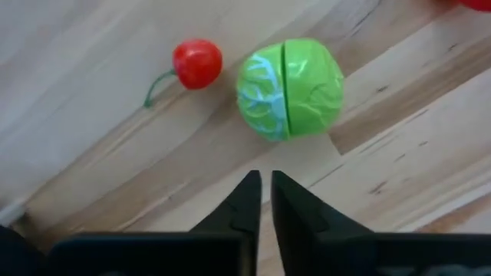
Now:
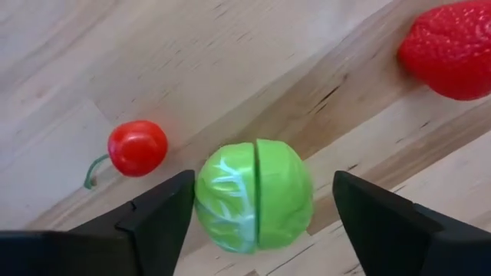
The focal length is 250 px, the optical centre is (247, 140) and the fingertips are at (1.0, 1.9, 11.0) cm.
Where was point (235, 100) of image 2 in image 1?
[279, 24]
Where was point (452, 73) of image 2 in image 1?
out of view
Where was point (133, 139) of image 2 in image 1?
[194, 54]
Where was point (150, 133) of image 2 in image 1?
[208, 49]
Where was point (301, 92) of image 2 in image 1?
[339, 16]
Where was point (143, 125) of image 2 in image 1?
[202, 43]
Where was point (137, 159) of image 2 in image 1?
[197, 72]
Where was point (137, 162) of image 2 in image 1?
[197, 75]
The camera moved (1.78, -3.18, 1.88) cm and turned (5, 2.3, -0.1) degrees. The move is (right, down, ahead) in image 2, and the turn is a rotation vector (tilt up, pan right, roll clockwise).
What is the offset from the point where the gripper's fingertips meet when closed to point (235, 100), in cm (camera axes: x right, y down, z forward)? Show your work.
In image 1: (279, 24)
Lens distortion: small
Corrected for the turn = (279, 24) rotated by (-5, -2.3, 0.1) degrees = (268, 50)
Disparity in y = 50 - 100 = -50 px
Pixels from centre = 50 - 140 = -90 px
Depth = (focal length × move down - pixels from centre × move ahead) / disparity = (250 × (-3.18) - (-90) × 1.88) / (-50) = (-795 - (-169.2)) / (-50) = -625.8 / (-50) = 12.5 cm
Right of the camera = (x - centre x) × depth / focal length = (235 - 247) × 12.5 / 250 = -0.6 cm
Down from the camera = (y - centre y) × depth / focal length = (100 - 140) × 12.5 / 250 = -2.0 cm
Offset = (right, down, depth) - fingertips = (-0.6, -2.0, 12.5) - (1.0, 1.9, 11.0) = (-1.6, -3.9, 1.5) cm
If I closed now, would that point be between the fingertips? no
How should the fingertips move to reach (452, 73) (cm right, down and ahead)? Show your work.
In image 1: out of view, so can't triangulate
Estimated depth ≈ 9.6 cm
Right of the camera = (x - centre x) × depth / focal length = (452 - 247) × 9.6 / 250 = 7.9 cm
Down from the camera = (y - centre y) × depth / focal length = (73 - 140) × 9.6 / 250 = -2.6 cm
Offset = (right, down, depth) - fingertips = (7.9, -2.6, 9.6) - (1.0, 1.9, 11.0) = (6.9, -4.5, -1.4) cm
If I closed now, would that point be between the fingertips? no
